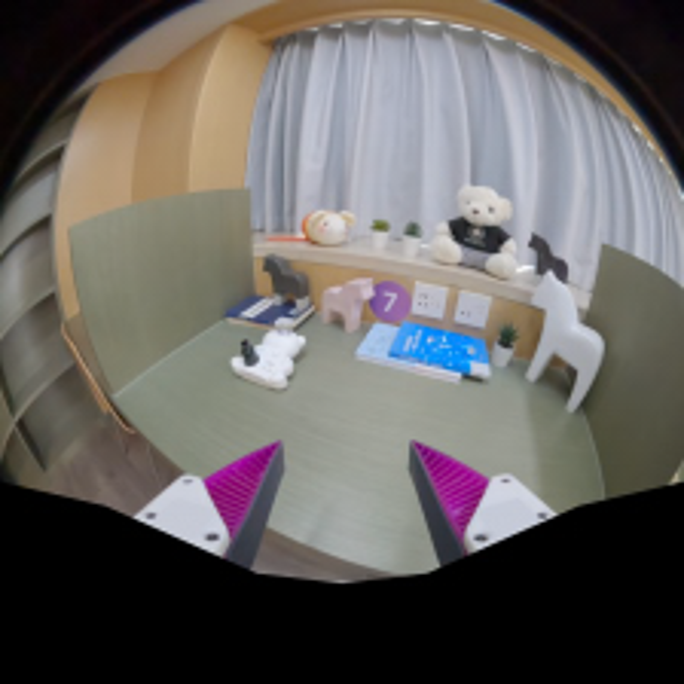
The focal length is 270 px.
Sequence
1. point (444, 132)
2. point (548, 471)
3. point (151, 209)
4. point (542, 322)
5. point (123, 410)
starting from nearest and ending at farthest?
point (548, 471), point (123, 410), point (151, 209), point (542, 322), point (444, 132)

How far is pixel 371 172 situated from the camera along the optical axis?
0.954 meters

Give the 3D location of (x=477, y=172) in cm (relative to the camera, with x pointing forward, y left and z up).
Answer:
(78.9, -53.2, 66.3)

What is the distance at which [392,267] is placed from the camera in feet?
2.196

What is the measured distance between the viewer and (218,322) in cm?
74.1

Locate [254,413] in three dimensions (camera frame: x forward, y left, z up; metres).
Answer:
(0.443, 0.155, -0.128)

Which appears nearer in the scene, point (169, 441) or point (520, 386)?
point (169, 441)

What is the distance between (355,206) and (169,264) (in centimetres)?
70.6

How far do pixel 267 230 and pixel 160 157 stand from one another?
0.717 m

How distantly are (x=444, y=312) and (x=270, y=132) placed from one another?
3.753 feet

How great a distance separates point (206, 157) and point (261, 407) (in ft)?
3.389

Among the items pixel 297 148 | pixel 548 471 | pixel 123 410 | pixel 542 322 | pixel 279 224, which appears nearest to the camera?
pixel 548 471

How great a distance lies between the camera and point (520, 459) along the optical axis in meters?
0.345

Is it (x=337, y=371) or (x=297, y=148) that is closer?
(x=337, y=371)

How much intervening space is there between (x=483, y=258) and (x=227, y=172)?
3.550 ft

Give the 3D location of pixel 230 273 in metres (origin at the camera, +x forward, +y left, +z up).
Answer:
(0.742, 0.339, 0.205)

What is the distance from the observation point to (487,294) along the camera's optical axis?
598 millimetres

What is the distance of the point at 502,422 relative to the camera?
0.427 meters

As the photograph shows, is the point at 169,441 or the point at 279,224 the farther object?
the point at 279,224

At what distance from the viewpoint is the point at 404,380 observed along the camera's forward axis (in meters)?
0.543

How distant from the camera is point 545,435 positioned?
382 mm

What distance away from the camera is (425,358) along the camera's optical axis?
569 millimetres

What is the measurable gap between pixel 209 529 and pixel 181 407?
45.5 cm
